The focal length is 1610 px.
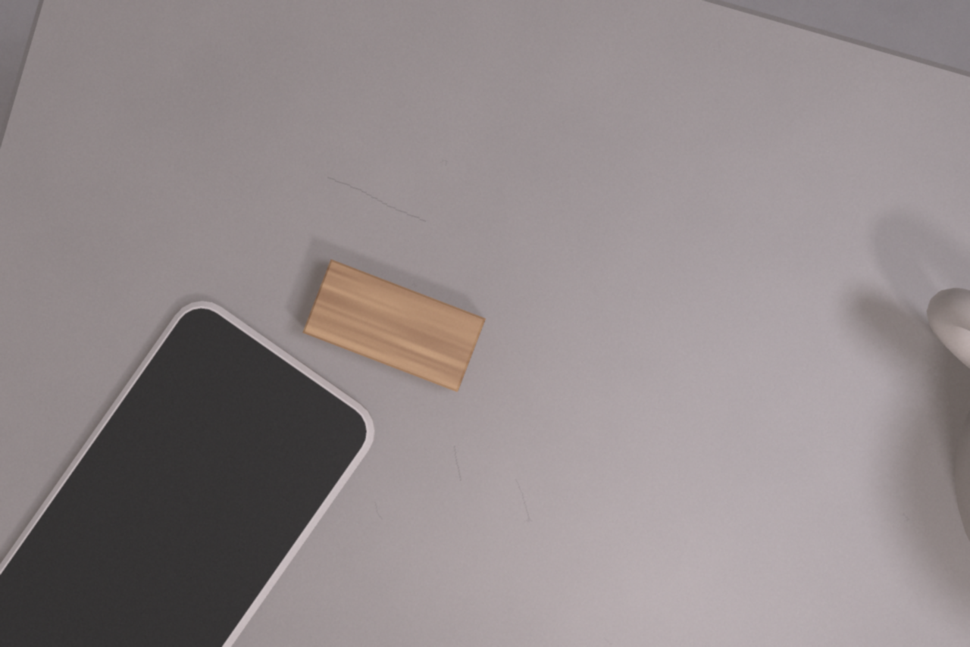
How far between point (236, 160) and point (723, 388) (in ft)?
0.517

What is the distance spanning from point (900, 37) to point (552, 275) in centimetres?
94.0

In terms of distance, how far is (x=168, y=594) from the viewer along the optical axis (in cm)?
46.3

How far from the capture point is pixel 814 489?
18.56 inches

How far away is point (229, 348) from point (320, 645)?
9.1 centimetres

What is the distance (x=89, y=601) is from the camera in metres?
0.463

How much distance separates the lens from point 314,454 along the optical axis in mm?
463

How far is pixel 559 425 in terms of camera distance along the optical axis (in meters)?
0.472

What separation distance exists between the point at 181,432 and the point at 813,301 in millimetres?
187

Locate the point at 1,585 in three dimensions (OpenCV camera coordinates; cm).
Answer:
(-13.9, 7.5, 46.3)

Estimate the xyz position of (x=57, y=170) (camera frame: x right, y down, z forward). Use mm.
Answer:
(-125, -45, 473)

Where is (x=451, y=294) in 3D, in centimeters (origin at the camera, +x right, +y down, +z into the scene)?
(-1.0, -0.9, 47.2)

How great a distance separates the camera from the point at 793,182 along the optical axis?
473 millimetres

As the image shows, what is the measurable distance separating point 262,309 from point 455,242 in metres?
0.060

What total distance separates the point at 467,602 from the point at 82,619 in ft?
0.363

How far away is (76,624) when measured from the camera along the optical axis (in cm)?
46.3

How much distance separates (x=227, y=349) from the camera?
46.4cm

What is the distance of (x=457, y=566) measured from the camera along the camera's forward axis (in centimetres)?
47.1
